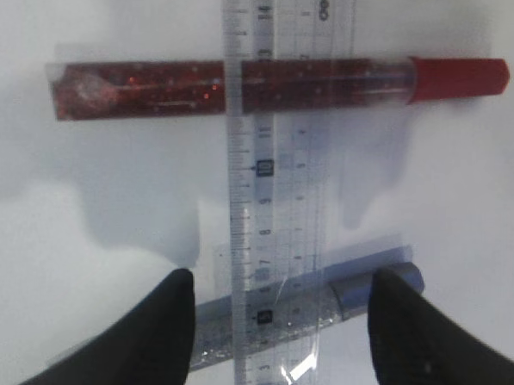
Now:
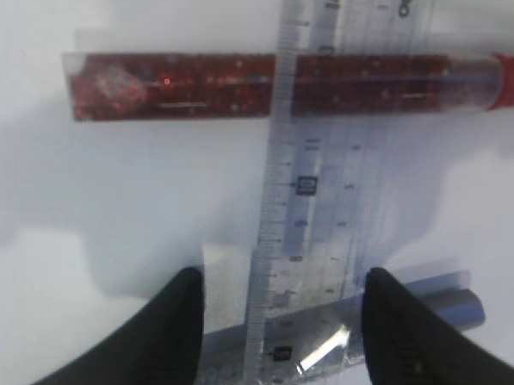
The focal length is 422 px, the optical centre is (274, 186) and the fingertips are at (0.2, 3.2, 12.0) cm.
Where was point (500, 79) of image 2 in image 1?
[415, 78]
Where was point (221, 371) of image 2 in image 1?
[215, 336]
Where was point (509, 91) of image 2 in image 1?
[423, 88]
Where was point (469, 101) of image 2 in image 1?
[390, 97]
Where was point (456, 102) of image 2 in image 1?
[379, 99]
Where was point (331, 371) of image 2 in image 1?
[309, 331]
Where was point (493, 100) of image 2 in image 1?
[410, 96]
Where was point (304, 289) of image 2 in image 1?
[276, 258]
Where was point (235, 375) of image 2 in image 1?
[226, 340]
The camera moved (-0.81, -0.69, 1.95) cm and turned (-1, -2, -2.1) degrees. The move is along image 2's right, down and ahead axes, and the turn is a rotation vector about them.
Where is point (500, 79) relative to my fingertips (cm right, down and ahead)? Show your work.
In image 1: (415, 78)
Lens distortion: small
Without the rotation = (415, 78) rotated by (1, 2, 2.1) degrees = (436, 74)
Shift in x = 436 - 500 = -64 px
Pixels from centre = 436 - 274 = 162 px
Depth = (focal length * move right - pixels from centre * move ahead) / shift = (422 * (-0.81) - 162 * 1.95) / (-64) = (-341.82 - 315.9) / (-64) = -657.72 / (-64) = 10.3 cm
Right of the camera = (x - centre x) * depth / focal length = (500 - 274) * 10.3 / 422 = 5.5 cm
Down from the camera = (y - centre y) * depth / focal length = (79 - 186) * 10.3 / 422 = -2.6 cm
From the fingertips = (right, down, depth) - fingertips = (5.5, -2.6, 10.3) - (0.2, 3.2, 12.0) = (5.3, -5.8, -1.7) cm
Is that point where the fingertips would close? no
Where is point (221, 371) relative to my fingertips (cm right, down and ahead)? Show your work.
In image 1: (215, 336)
Lens distortion: small
Without the rotation = (215, 336) rotated by (1, 2, 2.1) degrees = (225, 325)
Shift in y = 325 - 371 = -46 px
Pixels from centre = 325 - 186 = 139 px
Depth = (focal length * move down - pixels from centre * move ahead) / shift = (422 * (-0.69) - 139 * 1.95) / (-46) = (-291.18 - 271.05) / (-46) = -562.23 / (-46) = 12.2 cm
Right of the camera = (x - centre x) * depth / focal length = (221 - 274) * 12.2 / 422 = -1.5 cm
Down from the camera = (y - centre y) * depth / focal length = (371 - 186) * 12.2 / 422 = 5.3 cm
From the fingertips = (right, down, depth) - fingertips = (-1.5, 5.3, 12.2) - (0.2, 3.2, 12.0) = (-1.7, 2.1, 0.2) cm
Is that point where the fingertips would close? no
